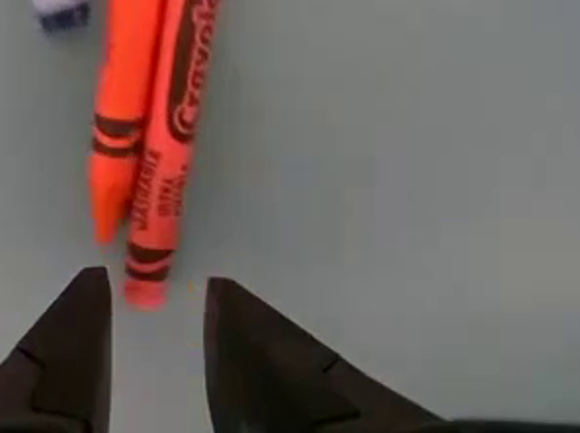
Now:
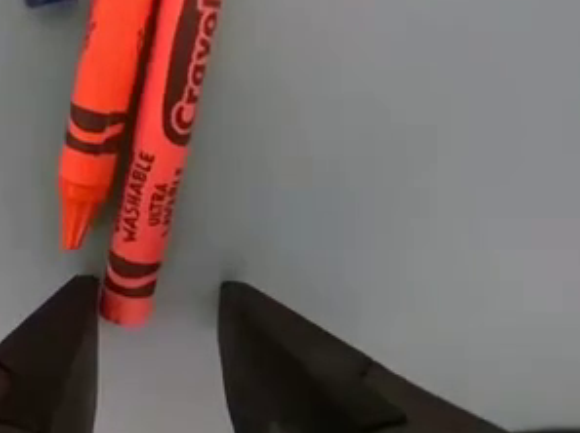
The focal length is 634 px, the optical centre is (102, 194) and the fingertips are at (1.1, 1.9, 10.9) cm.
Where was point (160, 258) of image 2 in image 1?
[172, 245]
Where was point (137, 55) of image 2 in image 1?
[148, 69]
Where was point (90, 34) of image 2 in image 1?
[109, 53]
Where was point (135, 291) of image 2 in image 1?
[150, 275]
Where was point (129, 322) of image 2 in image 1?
[145, 304]
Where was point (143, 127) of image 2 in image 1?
[152, 128]
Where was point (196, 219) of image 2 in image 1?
[204, 211]
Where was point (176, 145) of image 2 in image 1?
[180, 143]
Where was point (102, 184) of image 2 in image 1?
[127, 183]
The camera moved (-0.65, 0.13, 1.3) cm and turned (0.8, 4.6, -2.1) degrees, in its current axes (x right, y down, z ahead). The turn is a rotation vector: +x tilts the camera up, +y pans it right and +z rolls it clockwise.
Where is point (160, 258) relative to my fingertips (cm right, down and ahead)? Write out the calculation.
In image 1: (172, 245)
Lens distortion: small
With the camera's turn undone = (172, 245) rotated by (-0.8, -4.6, 2.1) degrees = (119, 255)
Shift in x = 119 - 160 = -41 px
Pixels from centre = 119 - 102 = 17 px
Depth = (focal length * move right - pixels from centre * move ahead) / shift = (634 * (-0.65) - 17 * 1.3) / (-41) = (-412.1 - 22.1) / (-41) = -434.2 / (-41) = 10.6 cm
Right of the camera = (x - centre x) * depth / focal length = (160 - 102) * 10.6 / 634 = 1.0 cm
Down from the camera = (y - centre y) * depth / focal length = (258 - 194) * 10.6 / 634 = 1.1 cm
Offset = (right, down, depth) - fingertips = (1.0, 1.1, 10.6) - (1.1, 1.9, 10.9) = (-0.1, -0.8, -0.3) cm
Between the fingers? yes
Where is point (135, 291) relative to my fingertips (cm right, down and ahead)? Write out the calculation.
In image 1: (150, 275)
Lens distortion: small
With the camera's turn undone = (150, 275) rotated by (-0.8, -4.6, 2.1) degrees = (96, 285)
Shift in x = 96 - 135 = -39 px
Pixels from centre = 96 - 102 = -6 px
Depth = (focal length * move right - pixels from centre * move ahead) / shift = (634 * (-0.65) - (-6) * 1.3) / (-39) = (-412.1 - (-7.8)) / (-39) = -404.3 / (-39) = 10.4 cm
Right of the camera = (x - centre x) * depth / focal length = (135 - 102) * 10.4 / 634 = 0.5 cm
Down from the camera = (y - centre y) * depth / focal length = (291 - 194) * 10.4 / 634 = 1.6 cm
Offset = (right, down, depth) - fingertips = (0.5, 1.6, 10.4) - (1.1, 1.9, 10.9) = (-0.6, -0.3, -0.5) cm
Between the fingers? yes
